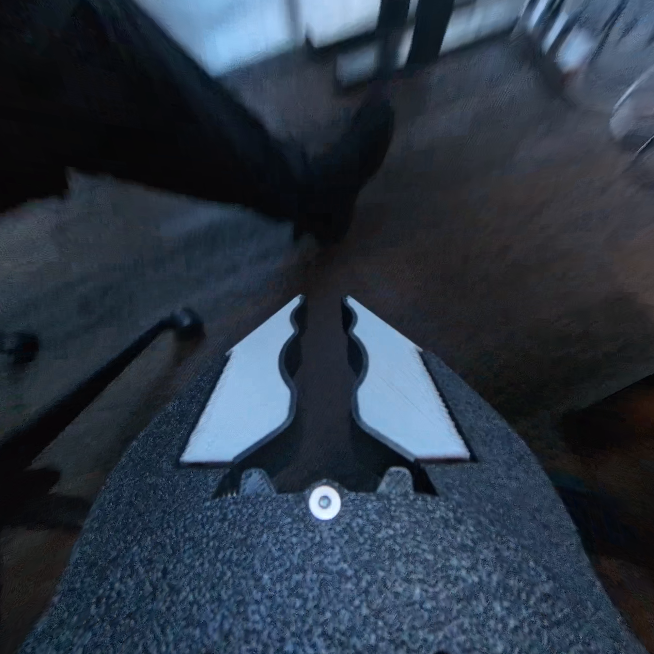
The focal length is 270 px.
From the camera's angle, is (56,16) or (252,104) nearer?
(56,16)

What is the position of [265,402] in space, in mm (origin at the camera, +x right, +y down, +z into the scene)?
(-17, 21, 77)

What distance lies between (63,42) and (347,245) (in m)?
0.514

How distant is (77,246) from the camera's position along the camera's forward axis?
687mm

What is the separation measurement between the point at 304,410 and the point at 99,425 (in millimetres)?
426

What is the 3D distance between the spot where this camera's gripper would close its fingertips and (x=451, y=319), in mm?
509

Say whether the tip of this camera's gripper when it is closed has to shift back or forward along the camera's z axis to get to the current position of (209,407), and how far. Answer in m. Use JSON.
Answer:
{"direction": "back", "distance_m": 0.078}

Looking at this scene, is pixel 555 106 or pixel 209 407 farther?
pixel 555 106

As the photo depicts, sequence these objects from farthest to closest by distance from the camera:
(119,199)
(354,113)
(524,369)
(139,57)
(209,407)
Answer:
1. (354,113)
2. (119,199)
3. (524,369)
4. (139,57)
5. (209,407)

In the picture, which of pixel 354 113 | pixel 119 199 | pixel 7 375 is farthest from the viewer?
pixel 354 113

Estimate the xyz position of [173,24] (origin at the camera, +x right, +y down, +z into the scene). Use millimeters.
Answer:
(-543, -1069, 968)

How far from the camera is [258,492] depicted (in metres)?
0.056

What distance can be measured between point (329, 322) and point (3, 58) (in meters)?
0.503

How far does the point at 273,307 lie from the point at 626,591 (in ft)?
2.521

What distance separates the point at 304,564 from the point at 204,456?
0.107 ft

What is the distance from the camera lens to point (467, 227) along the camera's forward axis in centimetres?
64.6

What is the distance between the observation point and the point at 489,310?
0.585 m

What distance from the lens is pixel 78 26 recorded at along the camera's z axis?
0.694 feet

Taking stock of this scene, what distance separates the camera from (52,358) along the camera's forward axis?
1.991ft

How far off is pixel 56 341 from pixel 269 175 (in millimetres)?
615

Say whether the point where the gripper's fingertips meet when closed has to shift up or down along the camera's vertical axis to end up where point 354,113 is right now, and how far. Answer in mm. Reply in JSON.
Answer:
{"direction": "up", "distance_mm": 594}

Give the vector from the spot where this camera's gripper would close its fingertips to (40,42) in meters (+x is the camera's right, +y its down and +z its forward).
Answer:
(-0.205, -0.190, 0.044)

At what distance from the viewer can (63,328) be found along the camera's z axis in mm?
626

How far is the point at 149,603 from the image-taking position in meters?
0.040

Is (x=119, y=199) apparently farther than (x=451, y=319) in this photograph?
Yes

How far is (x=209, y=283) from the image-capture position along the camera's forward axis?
639mm

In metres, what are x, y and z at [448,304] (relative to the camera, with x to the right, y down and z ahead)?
(0.264, -0.050, 0.596)
